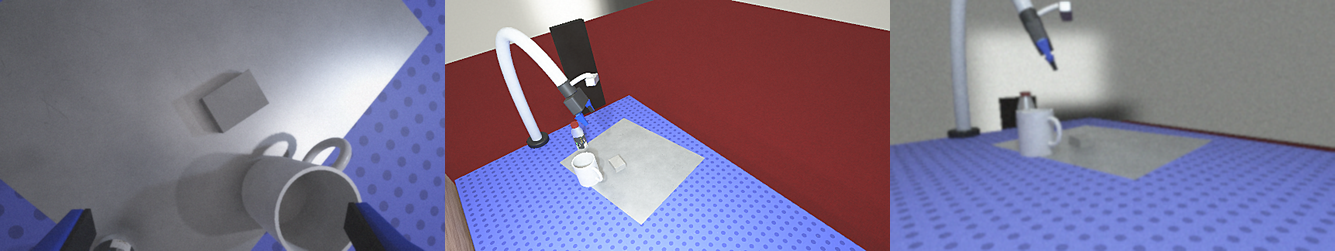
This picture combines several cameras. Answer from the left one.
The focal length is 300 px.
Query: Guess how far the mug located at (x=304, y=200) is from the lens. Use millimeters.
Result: 338 mm.
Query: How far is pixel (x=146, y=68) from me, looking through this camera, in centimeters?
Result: It's roughly 30.7 cm from the lens.
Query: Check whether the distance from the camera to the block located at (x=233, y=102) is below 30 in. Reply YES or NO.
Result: YES
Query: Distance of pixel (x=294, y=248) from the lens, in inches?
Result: I'd estimate 10.1 in.
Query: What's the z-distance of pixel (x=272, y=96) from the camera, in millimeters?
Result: About 336 mm from the camera.
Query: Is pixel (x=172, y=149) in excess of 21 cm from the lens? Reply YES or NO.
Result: YES
